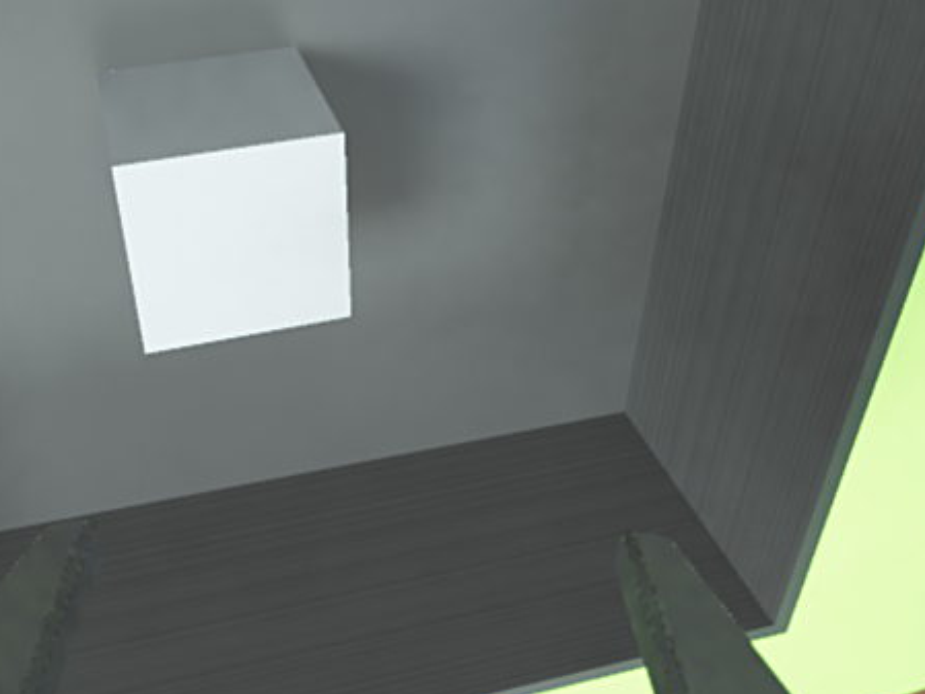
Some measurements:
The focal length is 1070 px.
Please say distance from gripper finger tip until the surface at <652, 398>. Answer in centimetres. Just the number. 16.4
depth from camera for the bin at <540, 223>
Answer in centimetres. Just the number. 25.0
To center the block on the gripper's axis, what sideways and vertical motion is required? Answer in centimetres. left by 2.2, up by 2.1
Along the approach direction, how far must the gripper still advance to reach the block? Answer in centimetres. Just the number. 6.3
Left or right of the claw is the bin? right
